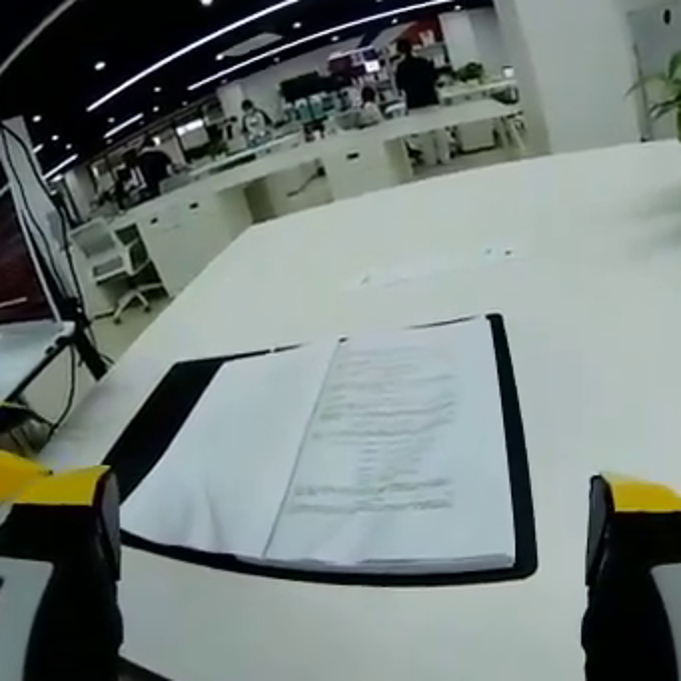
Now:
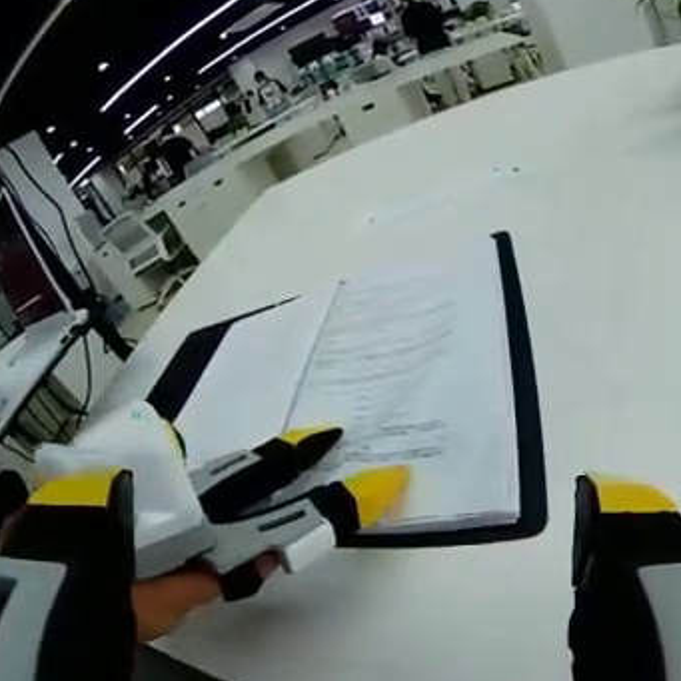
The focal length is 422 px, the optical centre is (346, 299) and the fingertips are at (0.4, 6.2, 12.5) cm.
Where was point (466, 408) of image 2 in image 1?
[467, 469]
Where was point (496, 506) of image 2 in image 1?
[494, 550]
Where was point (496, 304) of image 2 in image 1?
[491, 381]
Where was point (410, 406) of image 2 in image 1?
[419, 465]
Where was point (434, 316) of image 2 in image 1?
[435, 385]
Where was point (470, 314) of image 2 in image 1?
[469, 388]
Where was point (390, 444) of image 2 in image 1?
[400, 496]
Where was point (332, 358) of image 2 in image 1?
[337, 411]
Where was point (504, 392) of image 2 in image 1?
[499, 457]
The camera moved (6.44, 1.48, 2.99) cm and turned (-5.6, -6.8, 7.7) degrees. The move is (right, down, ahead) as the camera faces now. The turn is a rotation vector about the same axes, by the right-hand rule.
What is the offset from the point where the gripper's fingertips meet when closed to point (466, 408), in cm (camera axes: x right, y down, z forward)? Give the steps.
Same point in image 1: (467, 469)
Lens distortion: too large to triangulate
Depth by eye ≈ 26.2 cm
Right of the camera ≈ 7.8 cm
Down from the camera ≈ 7.1 cm
From the fingertips = (right, down, depth) − fingertips = (7.8, 7.1, 26.2) − (0.4, 6.2, 12.5) = (7.4, 0.9, 13.7) cm
Between the fingers? no
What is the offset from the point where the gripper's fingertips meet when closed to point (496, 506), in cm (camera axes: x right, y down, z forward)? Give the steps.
Same point in image 1: (494, 550)
Lens distortion: too large to triangulate
Depth by eye ≈ 19.7 cm
Right of the camera ≈ 8.0 cm
Down from the camera ≈ 11.1 cm
From the fingertips = (right, down, depth) − fingertips = (8.0, 11.1, 19.7) − (0.4, 6.2, 12.5) = (7.6, 4.9, 7.2) cm
Between the fingers? no
